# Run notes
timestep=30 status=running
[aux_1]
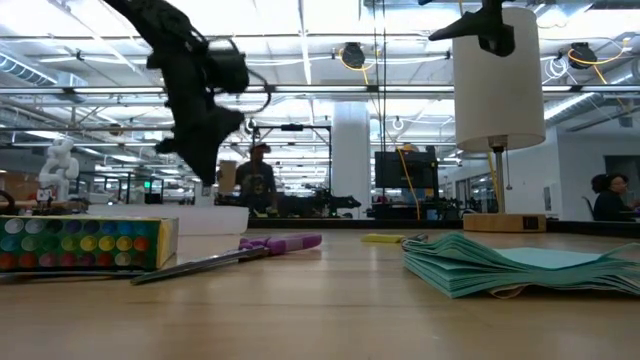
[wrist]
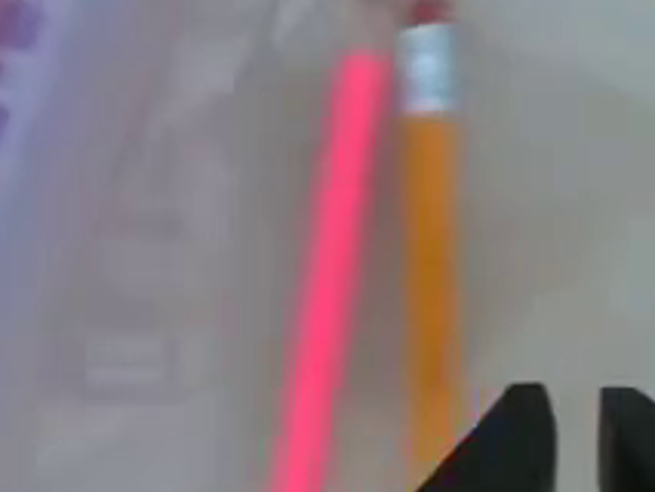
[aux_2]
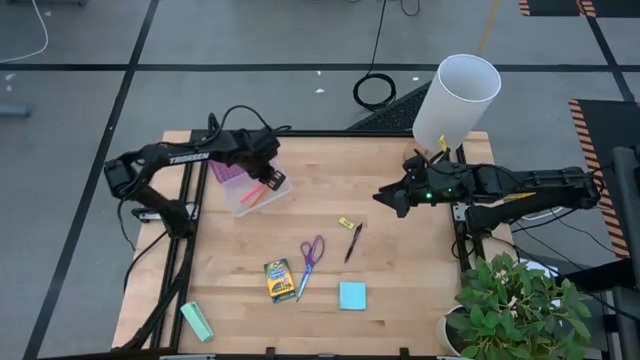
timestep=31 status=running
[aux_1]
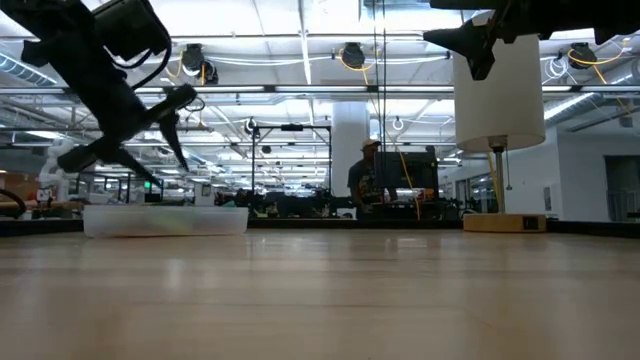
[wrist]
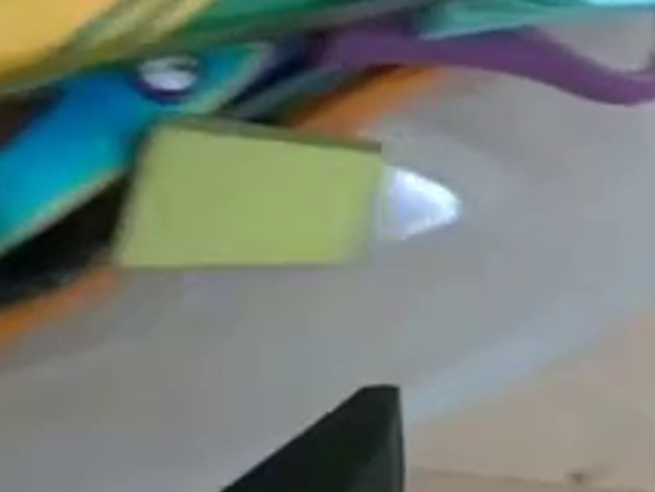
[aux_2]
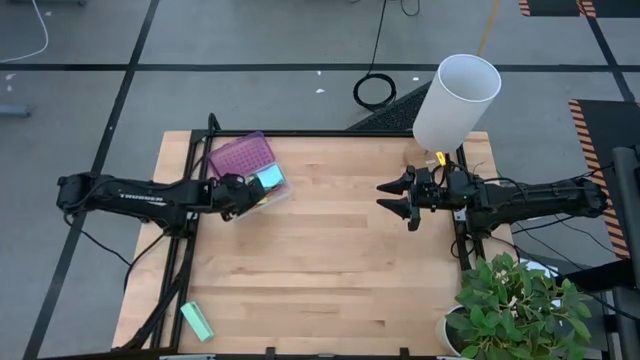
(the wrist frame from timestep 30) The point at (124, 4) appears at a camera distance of 170 mm.
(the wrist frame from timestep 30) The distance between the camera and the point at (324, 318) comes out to 172 mm.
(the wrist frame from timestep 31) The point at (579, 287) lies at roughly 209 mm from the camera.
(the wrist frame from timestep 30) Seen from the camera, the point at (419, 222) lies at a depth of 170 mm.
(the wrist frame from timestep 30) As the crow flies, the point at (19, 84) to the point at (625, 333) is 111 mm.
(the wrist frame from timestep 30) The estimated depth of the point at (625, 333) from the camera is 175 mm.
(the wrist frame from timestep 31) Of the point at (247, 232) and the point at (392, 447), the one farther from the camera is the point at (247, 232).
